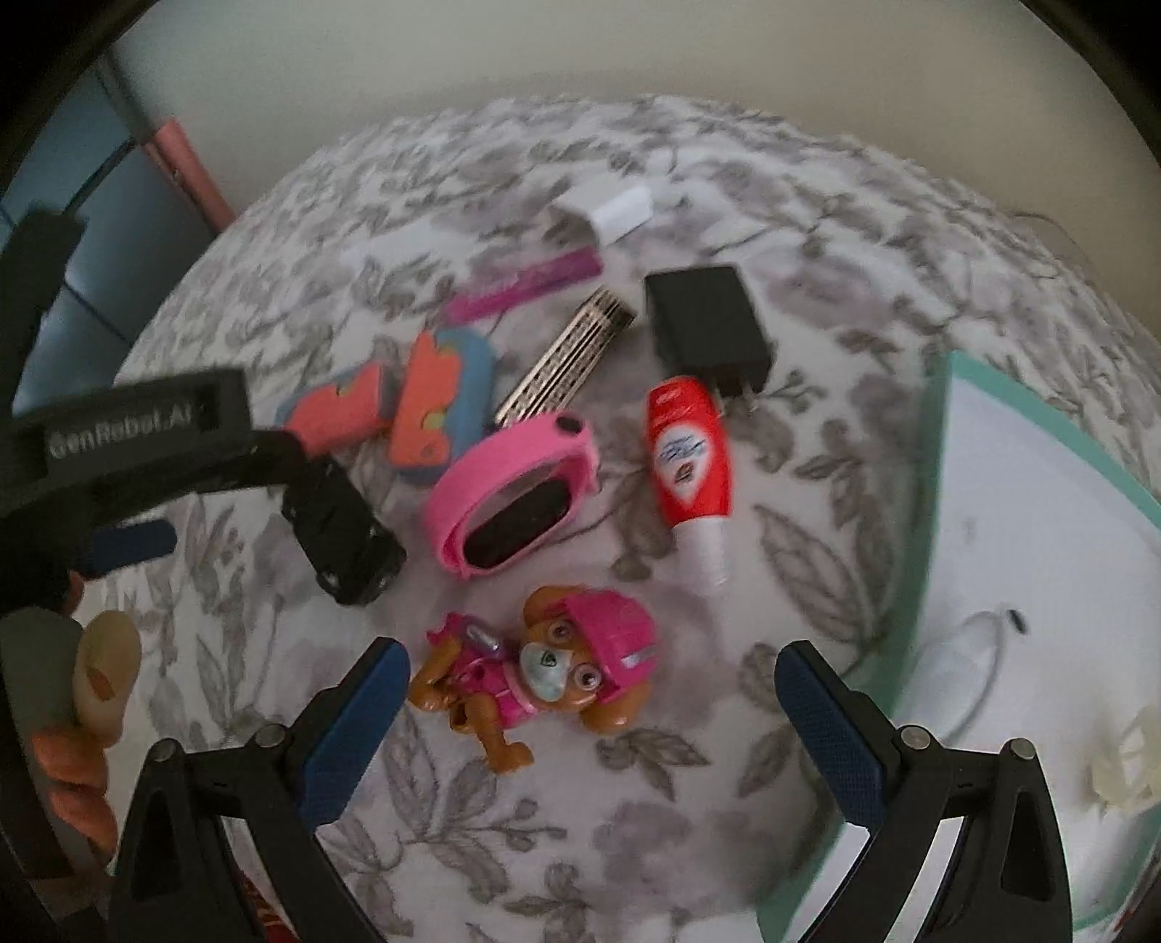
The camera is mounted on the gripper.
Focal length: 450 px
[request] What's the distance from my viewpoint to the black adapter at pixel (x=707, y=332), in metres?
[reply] 0.154 metres
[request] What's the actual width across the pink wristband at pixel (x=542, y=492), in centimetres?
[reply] 5.8 centimetres
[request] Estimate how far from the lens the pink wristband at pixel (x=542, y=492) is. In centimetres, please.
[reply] 16.1 centimetres
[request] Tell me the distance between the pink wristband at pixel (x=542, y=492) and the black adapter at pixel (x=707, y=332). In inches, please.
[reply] 3.4 inches
